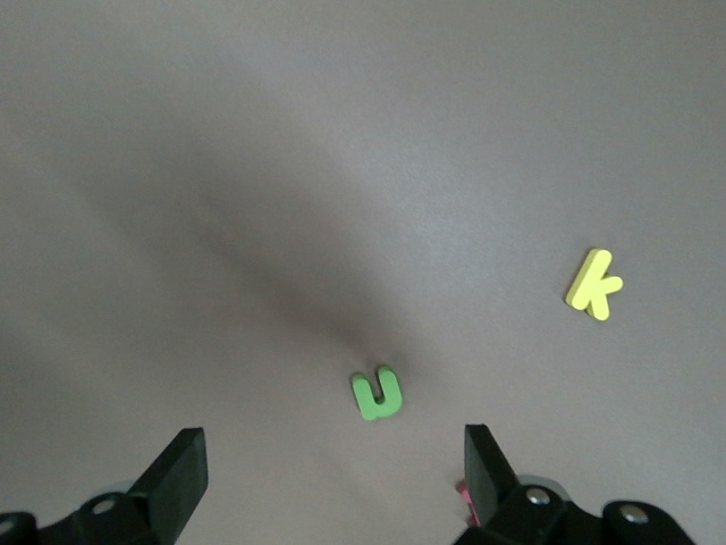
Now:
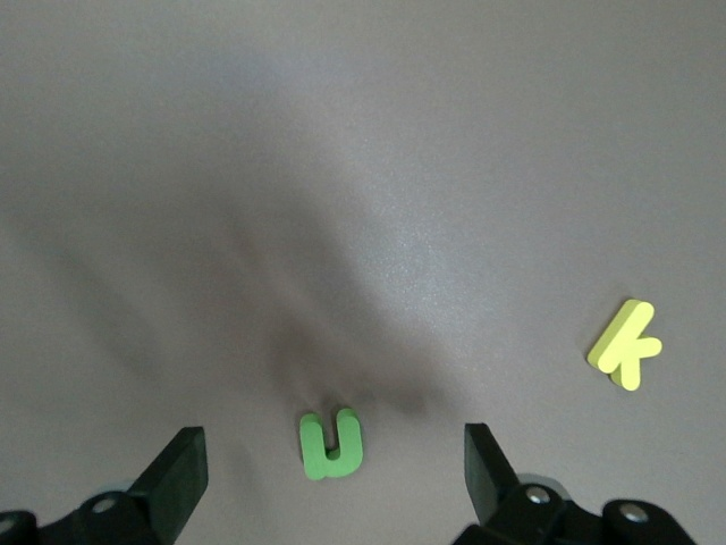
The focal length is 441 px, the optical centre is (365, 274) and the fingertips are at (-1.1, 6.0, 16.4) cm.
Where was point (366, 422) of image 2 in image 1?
[401, 374]
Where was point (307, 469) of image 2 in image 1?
[363, 413]
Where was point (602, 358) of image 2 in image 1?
[575, 298]
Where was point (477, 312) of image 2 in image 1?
[471, 279]
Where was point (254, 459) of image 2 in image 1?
[323, 411]
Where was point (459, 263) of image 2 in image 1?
[451, 243]
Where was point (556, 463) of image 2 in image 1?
[555, 384]
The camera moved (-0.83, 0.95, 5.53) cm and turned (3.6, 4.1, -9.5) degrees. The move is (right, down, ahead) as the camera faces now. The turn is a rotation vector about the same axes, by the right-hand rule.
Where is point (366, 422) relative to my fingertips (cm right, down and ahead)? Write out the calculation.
In image 1: (401, 374)
Lens distortion: small
With the camera's turn undone = (401, 374) rotated by (-3.6, -4.1, 9.5) degrees = (350, 405)
Disparity in y = 405 − 422 = -17 px
Pixels from centre = 405 − 274 = 131 px
Depth = (focal length × move down − pixels from centre × move ahead) / disparity = (441 × 0.95 − 131 × 5.53) / (-17) = (418.95 − 724.43) / (-17) = -305.48 / (-17) = 18.0 cm
Right of the camera = (x − centre x) × depth / focal length = (366 − 365) × 18.0 / 441 = 0.0 cm
Down from the camera = (y − centre y) × depth / focal length = (422 − 274) × 18.0 / 441 = 6.0 cm
Offset = (right, down, depth) − fingertips = (0.0, 6.0, 18.0) − (-1.1, 6.0, 16.4) = (1.1, 0.0, 1.6) cm
If I closed now, would that point be between the fingertips? maybe
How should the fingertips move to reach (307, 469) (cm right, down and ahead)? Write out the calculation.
In image 1: (363, 413)
Lens distortion: small
With the camera's turn undone = (363, 413) rotated by (-3.6, -4.1, 9.5) degrees = (305, 440)
Disparity in y = 440 − 469 = -29 px
Pixels from centre = 440 − 274 = 166 px
Depth = (focal length × move down − pixels from centre × move ahead) / disparity = (441 × 0.95 − 166 × 5.53) / (-29) = (418.95 − 917.98) / (-29) = -499.03 / (-29) = 17.2 cm
Right of the camera = (x − centre x) × depth / focal length = (307 − 365) × 17.2 / 441 = -2.3 cm
Down from the camera = (y − centre y) × depth / focal length = (469 − 274) × 17.2 / 441 = 7.6 cm
Offset = (right, down, depth) − fingertips = (-2.3, 7.6, 17.2) − (-1.1, 6.0, 16.4) = (-1.2, 1.6, 0.8) cm
If I closed now, would that point be between the fingertips? maybe
